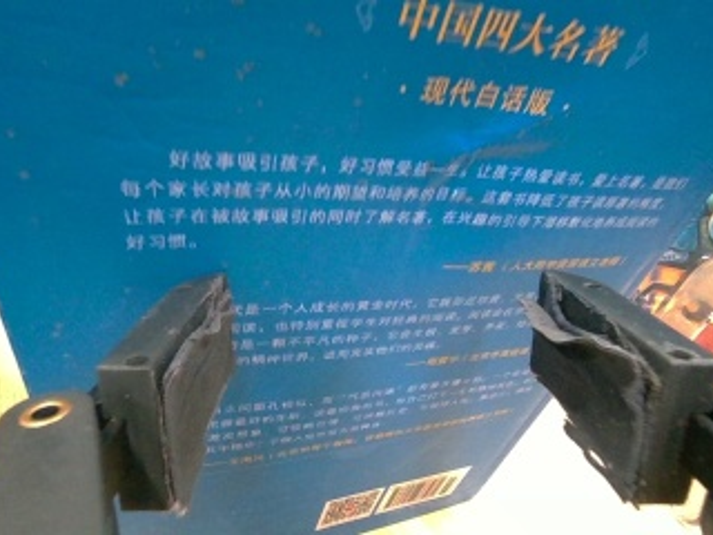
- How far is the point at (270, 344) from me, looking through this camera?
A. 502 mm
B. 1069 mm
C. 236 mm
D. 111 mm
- D.
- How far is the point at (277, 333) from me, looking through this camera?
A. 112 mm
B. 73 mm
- A.
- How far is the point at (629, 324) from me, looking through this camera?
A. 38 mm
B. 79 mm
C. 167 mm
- B.
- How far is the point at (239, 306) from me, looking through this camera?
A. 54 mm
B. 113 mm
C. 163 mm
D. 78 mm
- B.
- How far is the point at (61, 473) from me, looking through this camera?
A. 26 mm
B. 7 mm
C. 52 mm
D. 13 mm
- C.
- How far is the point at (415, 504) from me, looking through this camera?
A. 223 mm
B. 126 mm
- A.
